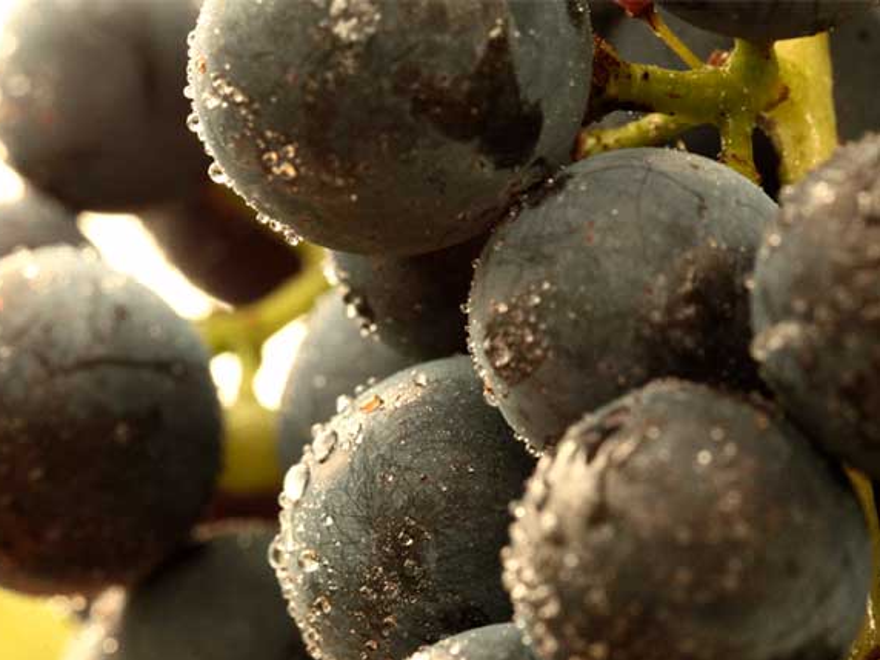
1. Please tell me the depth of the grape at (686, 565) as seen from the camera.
approx. 11.3 centimetres
